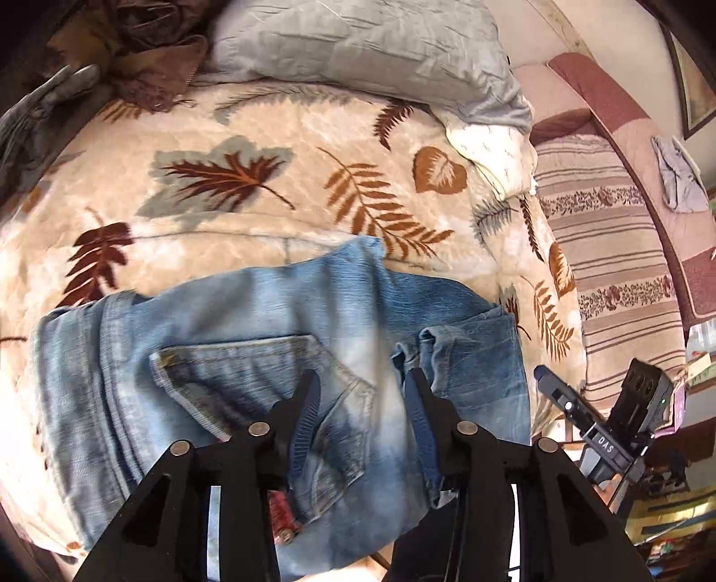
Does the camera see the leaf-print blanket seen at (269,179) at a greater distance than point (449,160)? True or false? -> False
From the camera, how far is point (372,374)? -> 0.203 metres
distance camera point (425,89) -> 0.376 metres
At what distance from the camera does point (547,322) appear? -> 0.410 metres
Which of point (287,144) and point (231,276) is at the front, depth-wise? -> Point (231,276)
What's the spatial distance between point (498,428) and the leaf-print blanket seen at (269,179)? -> 0.347 metres
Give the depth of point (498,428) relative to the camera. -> 0.244 metres
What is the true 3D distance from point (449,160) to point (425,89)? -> 0.145 metres
